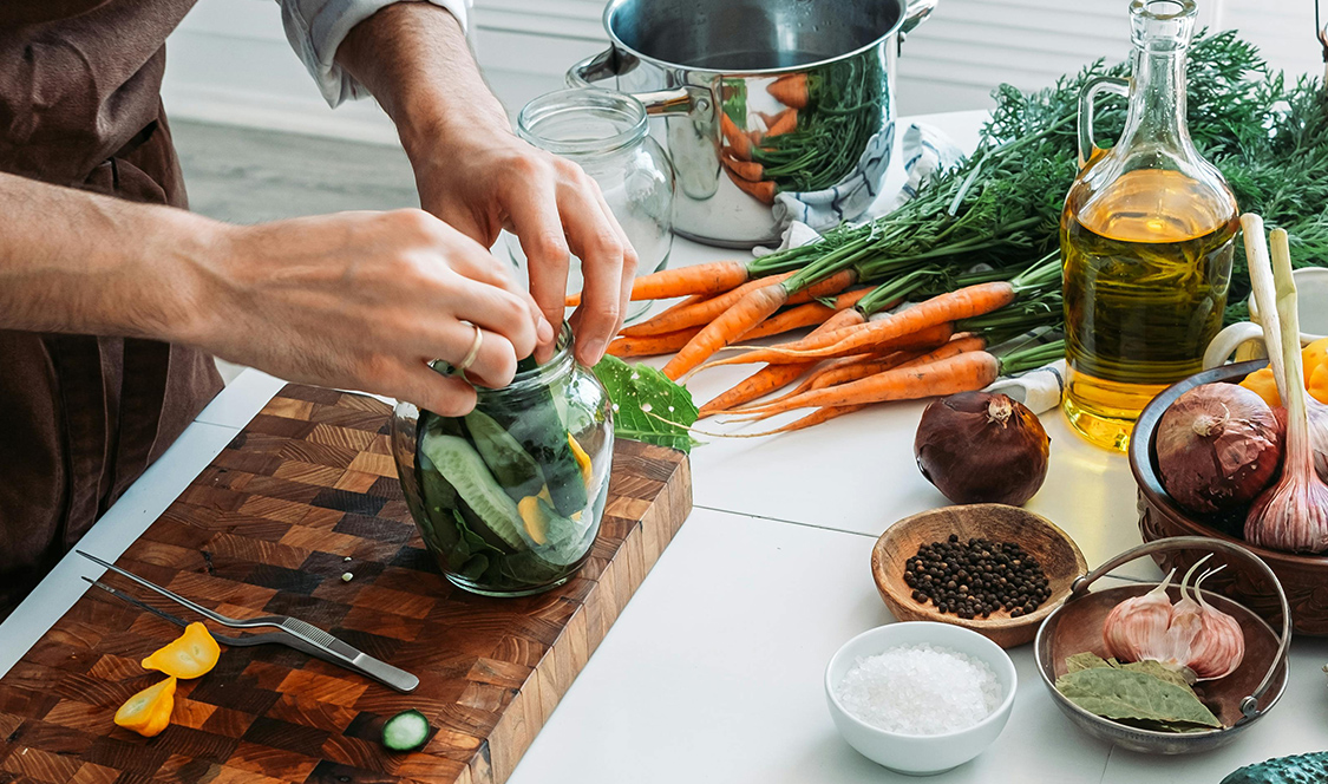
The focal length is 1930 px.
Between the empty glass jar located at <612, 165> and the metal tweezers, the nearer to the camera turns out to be the metal tweezers.
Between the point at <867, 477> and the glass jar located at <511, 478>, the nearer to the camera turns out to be the glass jar located at <511, 478>.
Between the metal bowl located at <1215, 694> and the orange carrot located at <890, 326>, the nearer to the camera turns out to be the metal bowl.
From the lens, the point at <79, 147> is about 104.1 cm away.
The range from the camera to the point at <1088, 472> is 105.2 cm.
